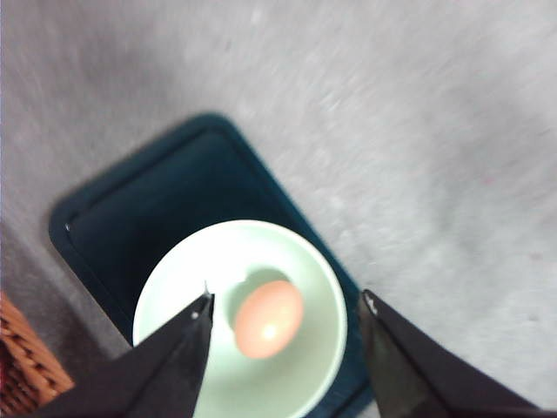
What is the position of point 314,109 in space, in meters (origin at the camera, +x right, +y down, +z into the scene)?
(0.023, -0.090, 0.359)

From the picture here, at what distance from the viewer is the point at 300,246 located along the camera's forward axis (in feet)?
0.92

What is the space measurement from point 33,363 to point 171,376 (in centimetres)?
18.5

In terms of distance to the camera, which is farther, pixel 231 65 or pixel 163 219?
pixel 231 65

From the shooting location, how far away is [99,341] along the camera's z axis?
288mm

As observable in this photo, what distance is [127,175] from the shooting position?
31.0 centimetres

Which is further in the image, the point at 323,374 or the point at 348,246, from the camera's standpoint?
the point at 348,246

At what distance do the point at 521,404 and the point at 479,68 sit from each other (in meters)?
0.41

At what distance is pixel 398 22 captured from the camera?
1.285 ft

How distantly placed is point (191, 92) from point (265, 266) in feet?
0.53

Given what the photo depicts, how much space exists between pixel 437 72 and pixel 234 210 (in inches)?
9.59

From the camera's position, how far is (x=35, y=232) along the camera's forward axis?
293 millimetres

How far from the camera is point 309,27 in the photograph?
37.1cm

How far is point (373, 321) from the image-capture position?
10.6 cm

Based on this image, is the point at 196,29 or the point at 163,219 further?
the point at 196,29

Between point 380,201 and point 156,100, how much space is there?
0.21 metres

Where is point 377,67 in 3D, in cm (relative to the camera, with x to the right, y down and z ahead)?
(8.4, -13.5, 37.9)

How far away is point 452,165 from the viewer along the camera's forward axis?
1.243 ft

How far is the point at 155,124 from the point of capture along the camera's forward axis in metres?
0.33

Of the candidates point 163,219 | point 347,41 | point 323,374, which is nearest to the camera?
point 323,374

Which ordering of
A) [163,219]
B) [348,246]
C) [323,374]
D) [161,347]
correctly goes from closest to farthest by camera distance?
[161,347] → [323,374] → [163,219] → [348,246]

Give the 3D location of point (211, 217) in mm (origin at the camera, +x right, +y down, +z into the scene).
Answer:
(-63, 7, 321)

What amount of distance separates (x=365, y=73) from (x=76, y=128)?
25.7 centimetres
